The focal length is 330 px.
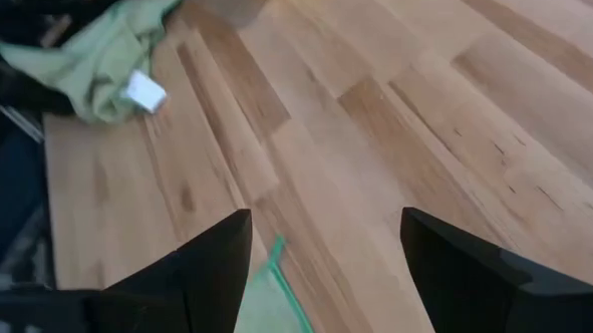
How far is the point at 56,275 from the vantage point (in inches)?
17.94

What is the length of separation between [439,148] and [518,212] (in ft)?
0.224

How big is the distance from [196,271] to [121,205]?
0.420 metres

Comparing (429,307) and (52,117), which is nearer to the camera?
(429,307)

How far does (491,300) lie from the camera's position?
6.3cm

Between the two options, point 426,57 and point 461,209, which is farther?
point 426,57

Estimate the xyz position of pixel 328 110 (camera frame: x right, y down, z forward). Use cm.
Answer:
(3.1, -5.3, 31.1)

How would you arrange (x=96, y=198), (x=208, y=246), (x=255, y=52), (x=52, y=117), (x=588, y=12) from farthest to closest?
(x=52, y=117), (x=96, y=198), (x=255, y=52), (x=588, y=12), (x=208, y=246)

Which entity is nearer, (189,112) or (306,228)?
(306,228)

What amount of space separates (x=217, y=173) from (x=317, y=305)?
0.579 ft

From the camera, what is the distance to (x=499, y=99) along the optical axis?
24.1cm

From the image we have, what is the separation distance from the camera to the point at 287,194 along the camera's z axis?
309 millimetres

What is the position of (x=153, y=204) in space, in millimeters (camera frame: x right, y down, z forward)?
(-175, 46, 398)

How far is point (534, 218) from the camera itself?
8.32 inches

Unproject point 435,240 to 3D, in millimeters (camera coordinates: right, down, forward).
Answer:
(35, 19, 82)

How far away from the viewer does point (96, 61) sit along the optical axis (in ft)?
1.523

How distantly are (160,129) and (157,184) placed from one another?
76 millimetres

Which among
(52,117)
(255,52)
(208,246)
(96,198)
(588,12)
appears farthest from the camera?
(52,117)

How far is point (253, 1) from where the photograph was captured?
40.9 cm

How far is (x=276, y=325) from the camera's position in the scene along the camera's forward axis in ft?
0.904

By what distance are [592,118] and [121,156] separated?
0.504 m

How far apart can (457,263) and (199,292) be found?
57mm

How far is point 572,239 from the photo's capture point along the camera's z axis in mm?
199
